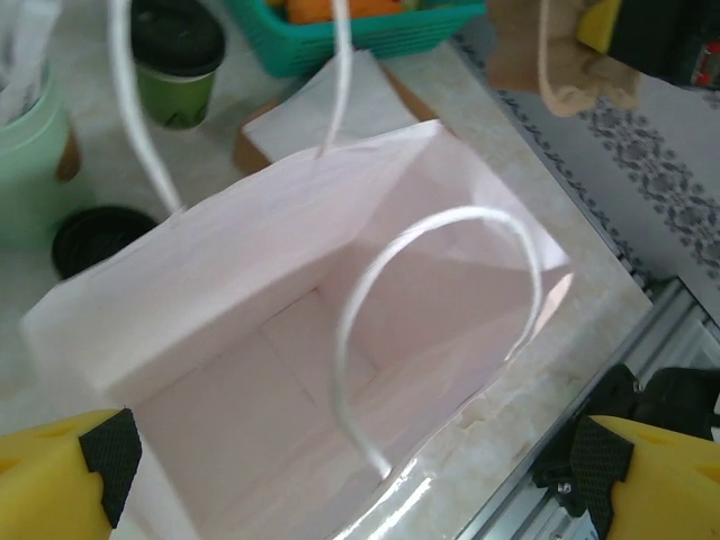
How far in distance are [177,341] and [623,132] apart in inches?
26.19

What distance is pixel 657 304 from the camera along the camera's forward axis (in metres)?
0.635

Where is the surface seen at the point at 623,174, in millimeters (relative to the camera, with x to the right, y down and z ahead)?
(410, -149, 662)

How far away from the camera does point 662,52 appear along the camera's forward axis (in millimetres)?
250

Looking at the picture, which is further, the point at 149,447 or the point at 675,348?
the point at 675,348

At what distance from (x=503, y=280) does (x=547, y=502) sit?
33.2cm

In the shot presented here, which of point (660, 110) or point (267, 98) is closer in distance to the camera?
point (267, 98)

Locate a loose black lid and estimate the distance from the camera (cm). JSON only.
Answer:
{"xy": [96, 236], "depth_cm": 38.8}

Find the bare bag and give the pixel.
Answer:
[338, 371]

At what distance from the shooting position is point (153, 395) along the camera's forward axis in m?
0.375

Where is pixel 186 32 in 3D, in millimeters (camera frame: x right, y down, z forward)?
(-142, -206, 374)

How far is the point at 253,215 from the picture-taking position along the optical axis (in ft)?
0.688

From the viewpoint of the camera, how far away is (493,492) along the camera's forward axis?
448 millimetres

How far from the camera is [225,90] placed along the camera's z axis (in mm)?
512

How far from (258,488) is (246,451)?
32 mm

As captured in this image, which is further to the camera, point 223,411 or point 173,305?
point 223,411

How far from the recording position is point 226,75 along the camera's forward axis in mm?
521

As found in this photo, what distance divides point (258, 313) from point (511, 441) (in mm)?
308

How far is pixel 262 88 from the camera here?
0.532 metres
